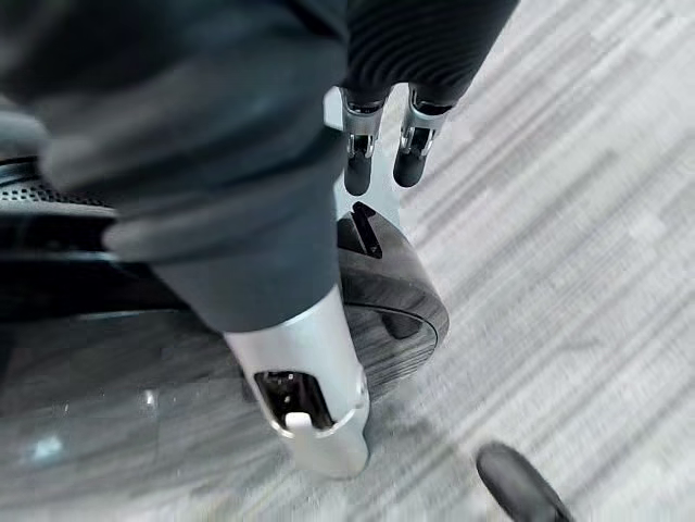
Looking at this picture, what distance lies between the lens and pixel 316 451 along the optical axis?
0.165 meters

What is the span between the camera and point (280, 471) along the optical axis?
60.5 centimetres

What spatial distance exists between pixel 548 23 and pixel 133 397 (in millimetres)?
1091

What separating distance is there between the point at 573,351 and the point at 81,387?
2.151 ft

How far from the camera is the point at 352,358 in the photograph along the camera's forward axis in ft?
0.502

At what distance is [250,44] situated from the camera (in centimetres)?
7.0

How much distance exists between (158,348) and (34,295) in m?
0.055

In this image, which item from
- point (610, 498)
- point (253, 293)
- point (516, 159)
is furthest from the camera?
point (516, 159)

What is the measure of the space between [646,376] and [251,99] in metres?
0.703

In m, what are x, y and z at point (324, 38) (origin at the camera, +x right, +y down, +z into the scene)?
(-0.002, -0.055, 0.079)

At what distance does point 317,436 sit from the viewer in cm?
15.7

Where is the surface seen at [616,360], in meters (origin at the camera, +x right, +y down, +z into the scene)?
(0.452, 0.132, 0.543)

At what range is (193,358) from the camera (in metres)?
0.187

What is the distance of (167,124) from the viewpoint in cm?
7.4

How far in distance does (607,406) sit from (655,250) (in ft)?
0.925

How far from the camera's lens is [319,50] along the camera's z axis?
79 mm

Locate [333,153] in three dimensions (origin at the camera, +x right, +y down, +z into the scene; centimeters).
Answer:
(0.1, -3.5, 9.7)

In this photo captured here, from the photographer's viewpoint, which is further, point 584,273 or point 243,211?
point 584,273

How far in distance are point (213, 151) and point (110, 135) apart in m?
0.030

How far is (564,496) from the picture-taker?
0.500m

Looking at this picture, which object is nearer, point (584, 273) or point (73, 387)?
point (73, 387)

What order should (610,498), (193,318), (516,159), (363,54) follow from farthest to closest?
(516,159) → (610,498) → (193,318) → (363,54)
